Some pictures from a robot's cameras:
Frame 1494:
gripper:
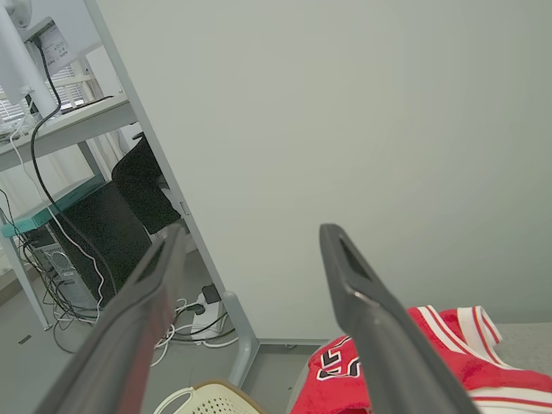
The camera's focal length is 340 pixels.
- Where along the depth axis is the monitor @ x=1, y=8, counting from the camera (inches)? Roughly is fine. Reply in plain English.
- About 31 in from the camera.
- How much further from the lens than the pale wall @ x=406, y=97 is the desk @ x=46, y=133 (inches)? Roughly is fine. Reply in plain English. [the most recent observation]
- 13 in.
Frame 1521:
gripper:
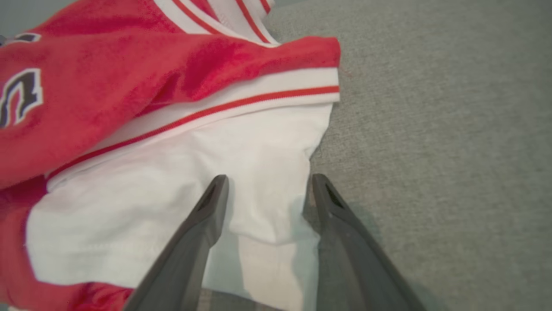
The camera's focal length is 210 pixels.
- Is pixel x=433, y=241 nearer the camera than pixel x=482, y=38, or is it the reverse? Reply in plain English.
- The closer one is pixel x=433, y=241.
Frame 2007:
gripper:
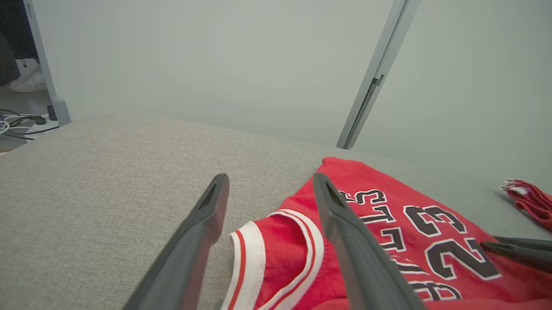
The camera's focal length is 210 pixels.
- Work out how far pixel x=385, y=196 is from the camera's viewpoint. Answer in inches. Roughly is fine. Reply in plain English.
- That's 10 in.
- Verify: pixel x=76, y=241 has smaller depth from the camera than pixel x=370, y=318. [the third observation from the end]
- no
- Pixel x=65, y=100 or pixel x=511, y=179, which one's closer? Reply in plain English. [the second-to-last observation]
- Pretty sure it's pixel x=511, y=179.
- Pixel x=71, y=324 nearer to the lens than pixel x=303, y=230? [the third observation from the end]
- no
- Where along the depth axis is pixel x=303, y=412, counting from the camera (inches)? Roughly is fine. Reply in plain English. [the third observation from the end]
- Looks like 12 in.
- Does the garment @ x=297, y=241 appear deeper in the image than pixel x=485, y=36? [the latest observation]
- no
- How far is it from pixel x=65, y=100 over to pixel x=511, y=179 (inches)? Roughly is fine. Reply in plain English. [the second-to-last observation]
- It comes to 9 in.
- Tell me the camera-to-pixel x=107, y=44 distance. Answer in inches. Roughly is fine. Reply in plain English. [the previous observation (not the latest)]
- Somewhere near 5 in.
